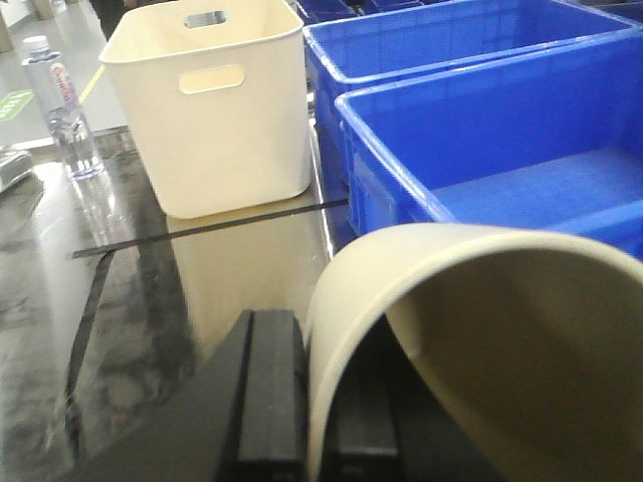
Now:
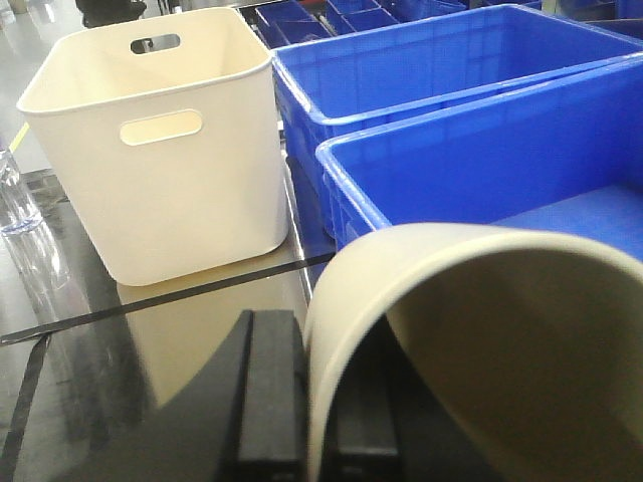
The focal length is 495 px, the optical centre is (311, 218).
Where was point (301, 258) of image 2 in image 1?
[321, 202]
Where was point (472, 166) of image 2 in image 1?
[471, 122]
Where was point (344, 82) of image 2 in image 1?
[368, 58]
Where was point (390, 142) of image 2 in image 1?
[398, 96]
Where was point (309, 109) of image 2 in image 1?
[333, 72]
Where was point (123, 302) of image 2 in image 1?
[170, 231]
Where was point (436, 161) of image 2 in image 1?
[439, 116]
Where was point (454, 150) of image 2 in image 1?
[455, 107]
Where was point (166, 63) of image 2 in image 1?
[212, 37]
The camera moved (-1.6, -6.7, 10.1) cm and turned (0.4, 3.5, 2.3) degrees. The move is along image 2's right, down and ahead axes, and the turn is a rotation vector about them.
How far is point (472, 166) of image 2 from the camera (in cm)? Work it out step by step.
Same point in image 1: (471, 122)
Lens distortion: small
With the camera's turn undone = (471, 122) rotated by (-0.4, -3.5, -2.3) degrees = (434, 122)
Parallax in y = 122 - 166 = -44 px
Pixels from centre = 122 - 218 = -96 px
Depth = (focal length * move down - pixels from centre * move ahead) / parallax = (495 * (-6.7) - (-96) * 10.1) / (-44) = (-3316.5 - (-969.6)) / (-44) = -2346.9 / (-44) = 53.3 cm
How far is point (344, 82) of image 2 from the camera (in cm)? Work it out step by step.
Same point in image 1: (368, 58)
Lens distortion: small
With the camera's turn undone = (368, 58) rotated by (-0.4, -3.5, -2.3) degrees = (331, 61)
Parallax in y = 61 - 82 = -21 px
Pixels from centre = 61 - 218 = -157 px
Depth = (focal length * move down - pixels from centre * move ahead) / parallax = (495 * (-6.7) - (-157) * 10.1) / (-21) = (-3316.5 - (-1585.7)) / (-21) = -1730.8 / (-21) = 82.4 cm
